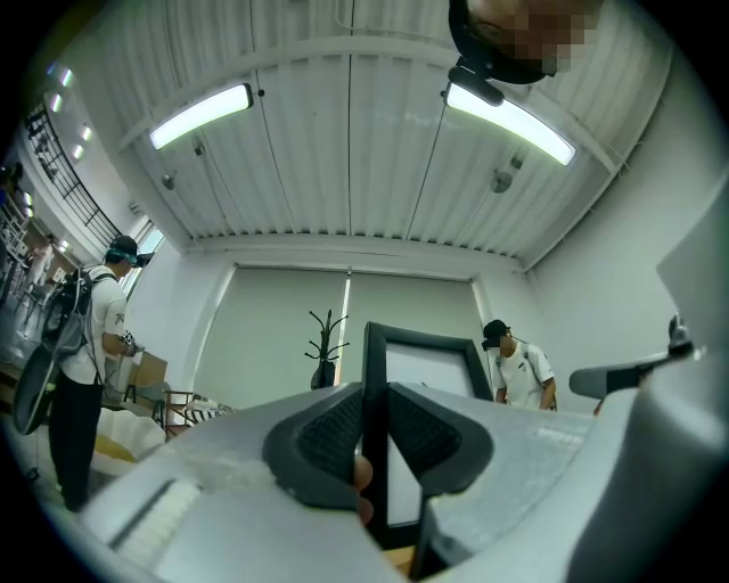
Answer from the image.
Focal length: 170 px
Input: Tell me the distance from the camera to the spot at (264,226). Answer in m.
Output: approx. 1.98 m
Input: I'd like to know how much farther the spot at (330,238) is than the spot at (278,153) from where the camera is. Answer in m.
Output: approx. 0.88 m
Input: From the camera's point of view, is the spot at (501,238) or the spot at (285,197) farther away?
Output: the spot at (501,238)
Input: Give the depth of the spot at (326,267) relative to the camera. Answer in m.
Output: approx. 2.15 m
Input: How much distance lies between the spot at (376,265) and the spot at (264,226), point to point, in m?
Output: approx. 1.59 m
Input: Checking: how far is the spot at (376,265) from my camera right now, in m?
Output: approx. 2.15 m
